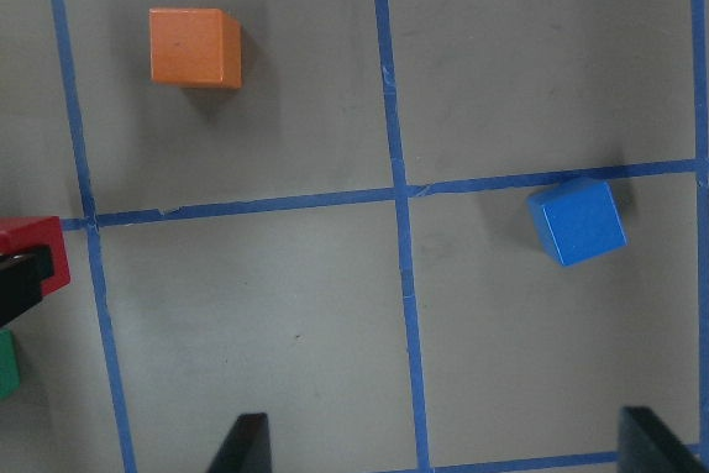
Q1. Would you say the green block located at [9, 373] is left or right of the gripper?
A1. left

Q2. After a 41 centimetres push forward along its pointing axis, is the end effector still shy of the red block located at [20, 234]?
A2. No

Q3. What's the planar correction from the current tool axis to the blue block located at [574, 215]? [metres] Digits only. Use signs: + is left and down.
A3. [-0.112, -0.036]

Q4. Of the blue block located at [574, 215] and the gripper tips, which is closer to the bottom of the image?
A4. The gripper tips

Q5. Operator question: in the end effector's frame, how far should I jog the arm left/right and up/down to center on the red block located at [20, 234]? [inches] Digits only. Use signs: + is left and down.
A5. [+10.0, -1.1]

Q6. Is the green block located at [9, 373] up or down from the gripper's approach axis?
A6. down

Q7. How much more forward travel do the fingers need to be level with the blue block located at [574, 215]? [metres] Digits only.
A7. 0.246

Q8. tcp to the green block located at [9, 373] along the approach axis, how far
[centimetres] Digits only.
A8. 28.8

